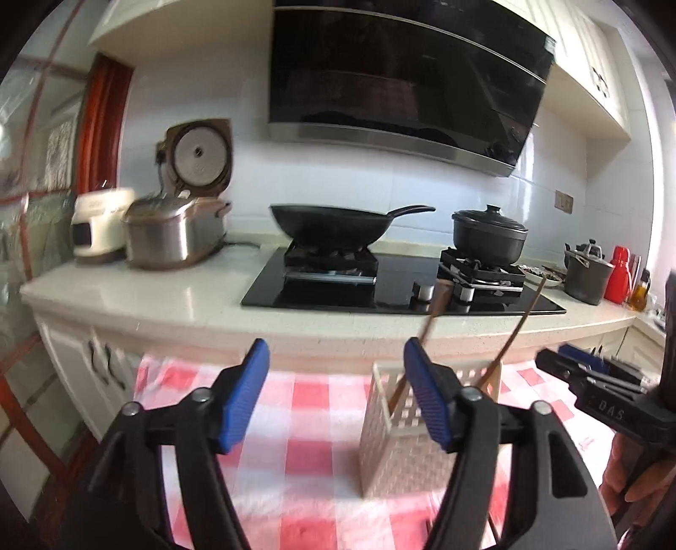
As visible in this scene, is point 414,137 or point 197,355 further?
point 414,137

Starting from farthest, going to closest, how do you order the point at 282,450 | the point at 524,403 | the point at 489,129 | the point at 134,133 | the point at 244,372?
the point at 134,133, the point at 489,129, the point at 524,403, the point at 282,450, the point at 244,372

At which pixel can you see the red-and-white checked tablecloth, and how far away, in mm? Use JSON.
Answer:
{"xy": [309, 423], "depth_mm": 321}

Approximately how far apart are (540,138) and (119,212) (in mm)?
1714

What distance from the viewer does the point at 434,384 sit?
0.087 m

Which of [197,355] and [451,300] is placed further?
[451,300]

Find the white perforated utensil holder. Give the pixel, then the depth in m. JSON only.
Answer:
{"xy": [402, 457], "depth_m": 0.173}

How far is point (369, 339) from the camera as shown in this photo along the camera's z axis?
0.380 m

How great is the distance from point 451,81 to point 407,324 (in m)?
0.725

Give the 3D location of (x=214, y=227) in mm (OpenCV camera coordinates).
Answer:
(-346, -144, 675)

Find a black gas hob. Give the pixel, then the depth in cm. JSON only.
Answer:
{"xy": [380, 288], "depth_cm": 57.3}

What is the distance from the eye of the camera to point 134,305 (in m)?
0.386

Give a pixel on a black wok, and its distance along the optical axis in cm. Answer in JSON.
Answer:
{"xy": [334, 226], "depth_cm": 52.9}

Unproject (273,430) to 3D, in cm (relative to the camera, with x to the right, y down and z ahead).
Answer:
(-8.5, 20.2, 30.1)

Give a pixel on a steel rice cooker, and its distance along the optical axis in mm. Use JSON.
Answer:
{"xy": [173, 235], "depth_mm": 533}

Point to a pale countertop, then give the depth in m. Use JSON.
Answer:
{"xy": [169, 296], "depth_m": 0.437}

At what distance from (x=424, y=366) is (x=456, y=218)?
64.6cm

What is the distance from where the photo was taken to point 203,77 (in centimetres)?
68.6

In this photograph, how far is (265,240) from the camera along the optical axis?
0.896 m

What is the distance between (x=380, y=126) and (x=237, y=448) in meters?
0.857

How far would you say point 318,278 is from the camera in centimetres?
57.8

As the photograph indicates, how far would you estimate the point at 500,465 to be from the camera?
0.231 meters

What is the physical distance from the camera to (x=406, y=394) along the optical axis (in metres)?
0.245
